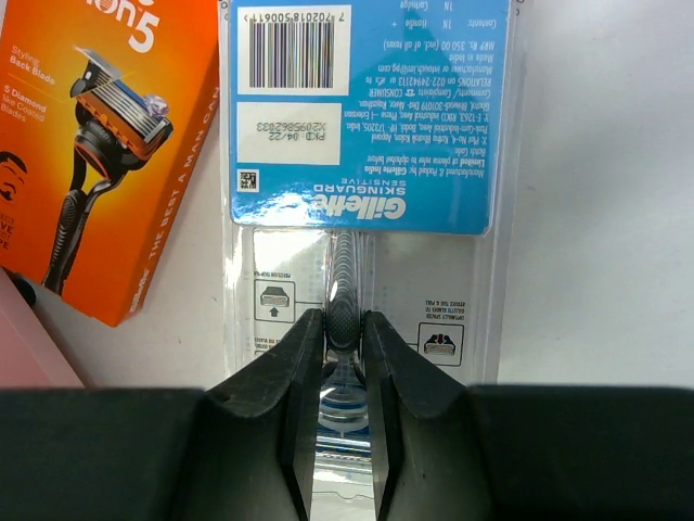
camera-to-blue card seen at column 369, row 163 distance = 13 centimetres
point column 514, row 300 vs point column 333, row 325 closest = point column 333, row 325
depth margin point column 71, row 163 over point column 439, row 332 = 5 centimetres
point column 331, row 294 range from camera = 15 centimetres
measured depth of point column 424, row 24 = 12 centimetres
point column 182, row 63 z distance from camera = 19 centimetres
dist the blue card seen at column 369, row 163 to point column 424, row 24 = 4 centimetres
